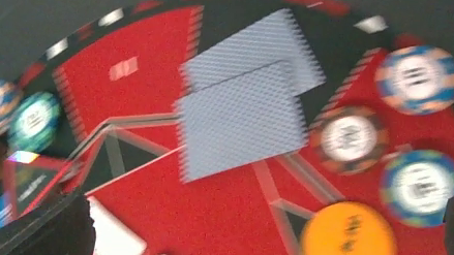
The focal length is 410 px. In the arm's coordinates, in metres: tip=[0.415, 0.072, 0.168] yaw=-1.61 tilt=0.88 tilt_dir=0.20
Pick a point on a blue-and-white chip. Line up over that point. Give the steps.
Blue-and-white chip: at (422, 179)
Where the gripper would land: (342, 230)
Gap right in the image ≈ 0.046 m
Gap up in the image ≈ 0.026 m
Image right, in the arm's axes = (cos(yaw), sin(yaw)) = (cos(-1.61), sin(-1.61)) = (-0.039, -0.999)
Image up, in the arm's axes = (-sin(yaw), cos(yaw)) = (0.999, -0.039)
Move = gap right · image right + gap up · image up = 0.046 · (-0.039, -0.999) + 0.026 · (0.999, -0.039) = (0.024, -0.047) m
Target = tip + move = (0.415, 0.072) + (0.024, -0.047) = (0.439, 0.025) m
Distance to move = √(0.024² + (-0.047)²) = 0.053 m
Lined up to begin with (within 0.02 m)? 0.053 ≥ 0.02, so no
